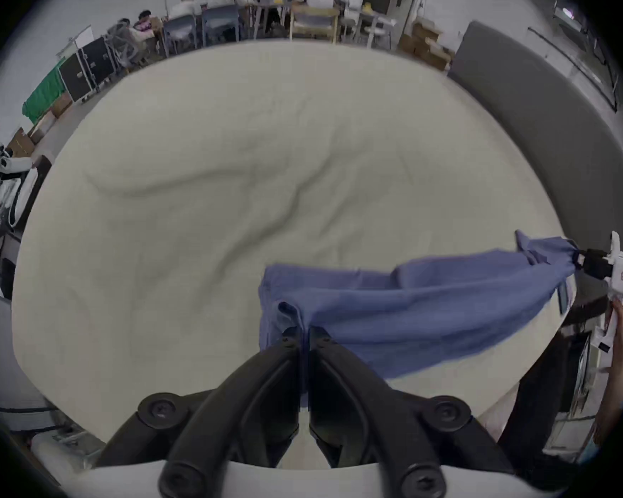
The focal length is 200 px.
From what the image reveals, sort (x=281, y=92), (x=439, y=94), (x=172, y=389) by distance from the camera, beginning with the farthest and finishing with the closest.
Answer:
(x=439, y=94)
(x=281, y=92)
(x=172, y=389)

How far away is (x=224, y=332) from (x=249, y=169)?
0.220 metres

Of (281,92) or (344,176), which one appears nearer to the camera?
(344,176)

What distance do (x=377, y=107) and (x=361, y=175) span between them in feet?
0.842

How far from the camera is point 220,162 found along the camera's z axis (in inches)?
10.66

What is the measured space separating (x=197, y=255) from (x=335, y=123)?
0.328 meters

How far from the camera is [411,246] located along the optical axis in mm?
248

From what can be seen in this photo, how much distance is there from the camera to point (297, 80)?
407 millimetres

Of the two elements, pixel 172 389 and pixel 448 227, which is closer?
pixel 172 389

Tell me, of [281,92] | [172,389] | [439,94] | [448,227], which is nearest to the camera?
[172,389]

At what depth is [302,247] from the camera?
23.2cm

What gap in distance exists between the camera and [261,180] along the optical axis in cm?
26.3

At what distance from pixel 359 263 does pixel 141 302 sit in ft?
0.892

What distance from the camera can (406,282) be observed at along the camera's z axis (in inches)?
8.87

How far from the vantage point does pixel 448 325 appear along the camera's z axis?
0.568 feet

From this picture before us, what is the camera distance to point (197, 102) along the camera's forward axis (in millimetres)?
344

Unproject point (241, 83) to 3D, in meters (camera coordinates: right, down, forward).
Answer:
(-0.179, -0.428, 0.387)

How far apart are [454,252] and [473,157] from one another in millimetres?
331

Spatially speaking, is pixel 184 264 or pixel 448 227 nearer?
pixel 184 264

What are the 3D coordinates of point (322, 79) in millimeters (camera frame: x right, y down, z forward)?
(35, -463, 423)

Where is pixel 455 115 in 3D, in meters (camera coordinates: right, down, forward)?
(0.479, -0.433, 0.457)

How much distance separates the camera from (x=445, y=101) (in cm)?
49.9

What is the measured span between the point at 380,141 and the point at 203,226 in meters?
0.330
